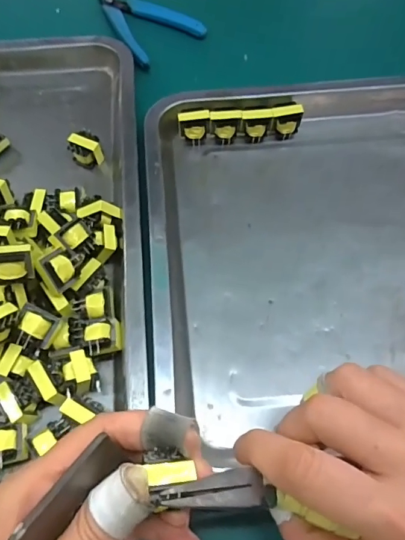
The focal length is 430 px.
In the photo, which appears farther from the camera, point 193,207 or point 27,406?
point 193,207

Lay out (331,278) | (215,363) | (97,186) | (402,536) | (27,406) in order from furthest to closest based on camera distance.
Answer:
(97,186)
(331,278)
(215,363)
(27,406)
(402,536)

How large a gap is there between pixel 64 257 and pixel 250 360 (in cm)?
13.2

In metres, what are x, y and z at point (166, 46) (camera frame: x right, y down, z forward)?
(-0.035, -0.217, 0.420)

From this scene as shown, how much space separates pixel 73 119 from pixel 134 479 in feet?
1.005

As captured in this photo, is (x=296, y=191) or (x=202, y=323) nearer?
(x=202, y=323)

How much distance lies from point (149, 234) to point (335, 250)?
0.134 meters

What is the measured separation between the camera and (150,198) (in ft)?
0.993

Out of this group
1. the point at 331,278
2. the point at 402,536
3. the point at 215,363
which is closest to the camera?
the point at 402,536

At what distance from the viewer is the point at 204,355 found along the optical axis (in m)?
0.274

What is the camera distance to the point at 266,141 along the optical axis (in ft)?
1.180

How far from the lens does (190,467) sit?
0.574ft

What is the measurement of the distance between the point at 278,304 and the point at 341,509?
0.154 m

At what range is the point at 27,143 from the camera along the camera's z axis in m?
0.359

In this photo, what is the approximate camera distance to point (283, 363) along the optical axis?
0.273m

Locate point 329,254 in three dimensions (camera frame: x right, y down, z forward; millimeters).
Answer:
(91, -11, 312)

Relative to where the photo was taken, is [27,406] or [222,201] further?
[222,201]

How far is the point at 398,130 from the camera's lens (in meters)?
0.367

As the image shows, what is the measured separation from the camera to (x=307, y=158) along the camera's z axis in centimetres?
35.3

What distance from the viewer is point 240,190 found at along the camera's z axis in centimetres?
33.7

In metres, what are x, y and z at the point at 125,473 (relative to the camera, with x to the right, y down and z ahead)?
(-0.029, 0.076, 0.162)

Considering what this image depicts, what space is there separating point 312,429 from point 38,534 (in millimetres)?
110

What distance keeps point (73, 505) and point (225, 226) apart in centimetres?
20.8
